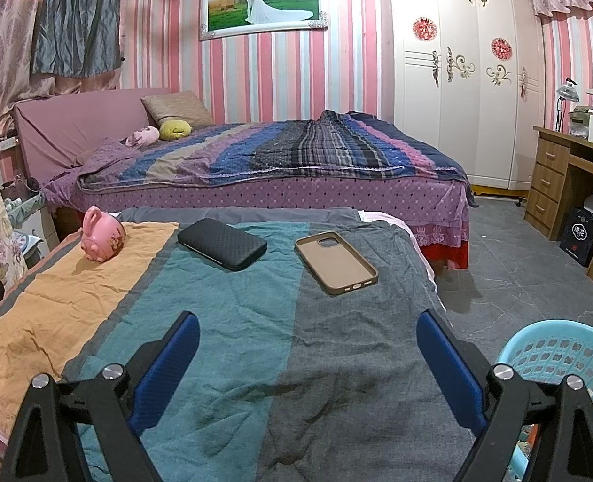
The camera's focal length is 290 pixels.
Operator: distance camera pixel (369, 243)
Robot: 44.7 centimeters
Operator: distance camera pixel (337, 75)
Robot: 248.0 centimeters
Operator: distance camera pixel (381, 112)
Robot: 258.4 centimeters
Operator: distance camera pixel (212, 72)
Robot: 256.6 centimeters
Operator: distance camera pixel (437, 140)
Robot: 207.8 centimeters
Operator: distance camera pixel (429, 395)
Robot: 20.8 centimeters
